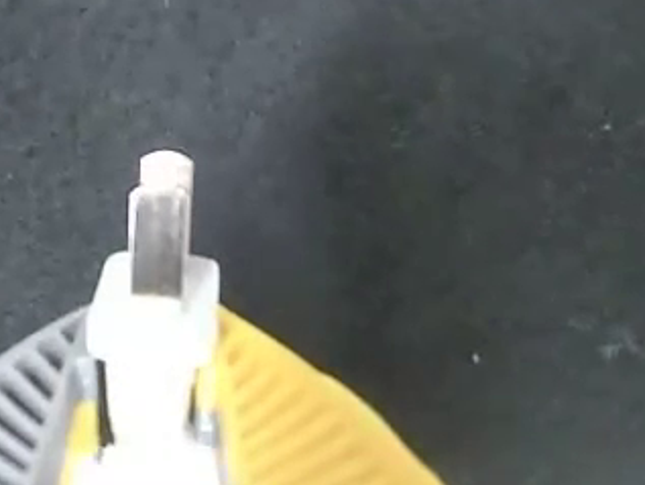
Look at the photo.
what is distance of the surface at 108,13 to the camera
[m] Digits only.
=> 0.148
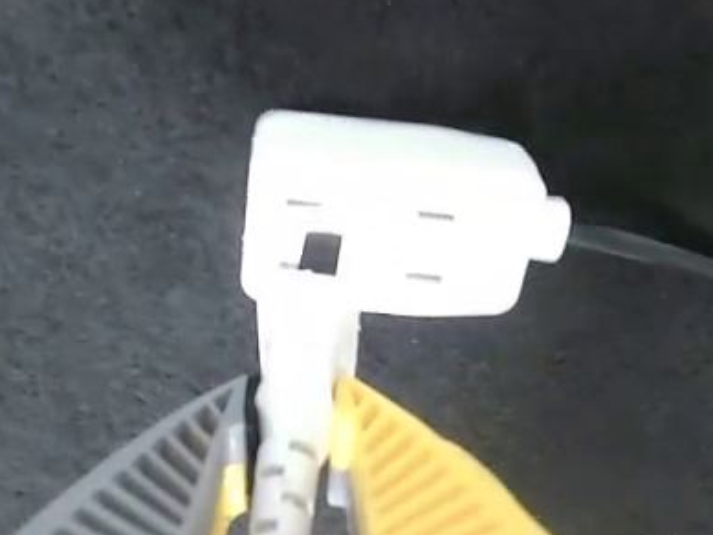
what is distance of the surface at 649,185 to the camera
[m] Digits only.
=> 0.160
